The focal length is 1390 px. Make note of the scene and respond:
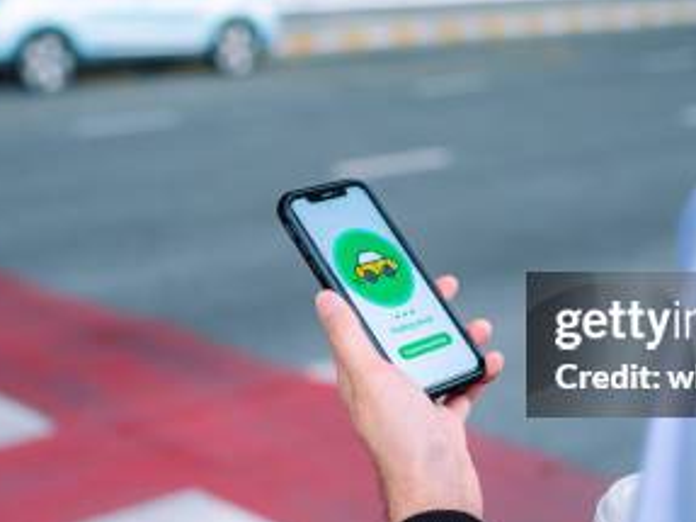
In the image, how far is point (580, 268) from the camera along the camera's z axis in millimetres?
7182

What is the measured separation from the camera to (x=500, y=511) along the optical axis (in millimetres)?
4415

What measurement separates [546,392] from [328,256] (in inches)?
13.3

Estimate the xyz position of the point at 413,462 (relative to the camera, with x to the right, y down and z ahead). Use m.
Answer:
(0.06, 0.18, 1.27)

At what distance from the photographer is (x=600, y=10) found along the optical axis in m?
26.2

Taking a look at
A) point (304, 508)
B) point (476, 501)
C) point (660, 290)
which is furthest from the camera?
point (304, 508)

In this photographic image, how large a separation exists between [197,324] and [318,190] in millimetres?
4686

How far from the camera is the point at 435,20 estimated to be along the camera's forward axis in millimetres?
23516

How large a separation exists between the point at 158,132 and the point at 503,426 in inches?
287

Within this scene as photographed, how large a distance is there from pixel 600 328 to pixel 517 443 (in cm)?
374

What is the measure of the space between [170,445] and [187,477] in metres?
0.30

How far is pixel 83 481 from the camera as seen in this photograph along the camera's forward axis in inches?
184

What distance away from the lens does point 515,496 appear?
4529 millimetres

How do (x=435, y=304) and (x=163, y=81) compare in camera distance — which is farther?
(x=163, y=81)

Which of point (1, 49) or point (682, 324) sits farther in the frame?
point (1, 49)

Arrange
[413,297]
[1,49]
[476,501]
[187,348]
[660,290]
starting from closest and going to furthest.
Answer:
[660,290] → [476,501] → [413,297] → [187,348] → [1,49]

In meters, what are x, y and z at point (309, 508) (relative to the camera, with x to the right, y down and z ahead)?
(-0.12, 0.78, 4.46)

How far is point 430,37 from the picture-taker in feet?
68.3

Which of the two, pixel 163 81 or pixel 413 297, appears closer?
pixel 413 297

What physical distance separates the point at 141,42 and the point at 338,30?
21.1 feet

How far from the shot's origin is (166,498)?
4.53 metres

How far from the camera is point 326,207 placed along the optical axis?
69.5 inches

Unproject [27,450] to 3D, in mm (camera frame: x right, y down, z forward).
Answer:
(-1113, 656, 4941)
